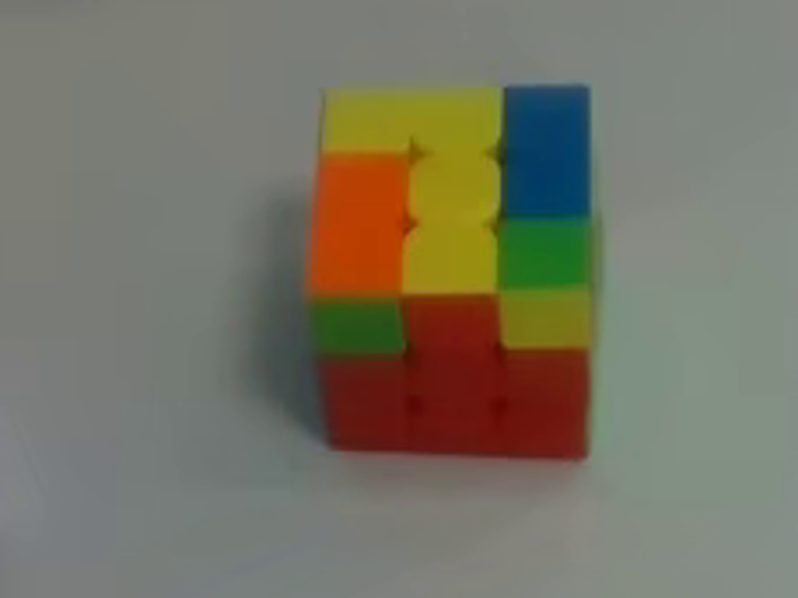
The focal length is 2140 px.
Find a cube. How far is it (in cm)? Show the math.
Pixel: (460, 232)
Opposite edges: (444, 451), (461, 88)
Size in pixels = √((461 - 444)² + (451 - 88)²) = 363 px
Real size ≈ 7.5 cm
Distance from the camera = focal length · real size / size in pixels = 2140 · 7.5 / 363 = 44.2 cm
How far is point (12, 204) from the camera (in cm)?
49.8
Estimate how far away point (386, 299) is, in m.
0.414
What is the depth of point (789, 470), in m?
0.452
